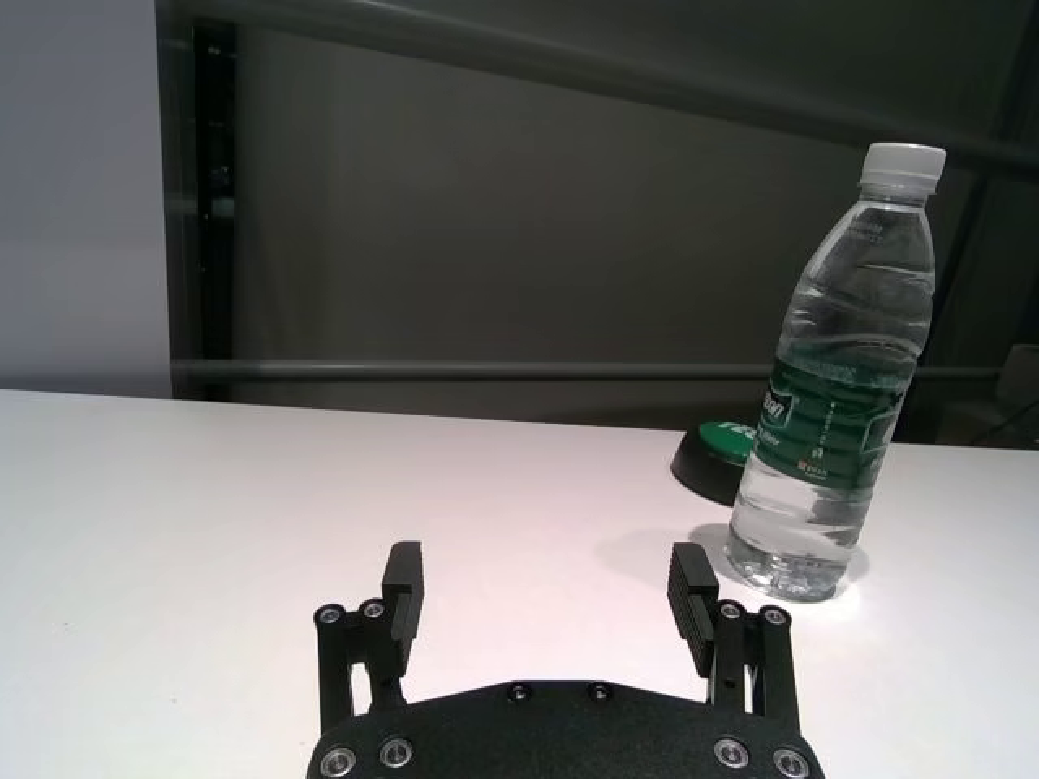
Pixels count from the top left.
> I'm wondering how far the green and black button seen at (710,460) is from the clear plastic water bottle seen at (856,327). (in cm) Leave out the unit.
15.5
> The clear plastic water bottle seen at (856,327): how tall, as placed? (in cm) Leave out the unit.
21.0
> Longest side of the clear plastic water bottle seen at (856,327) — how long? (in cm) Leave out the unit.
21.5
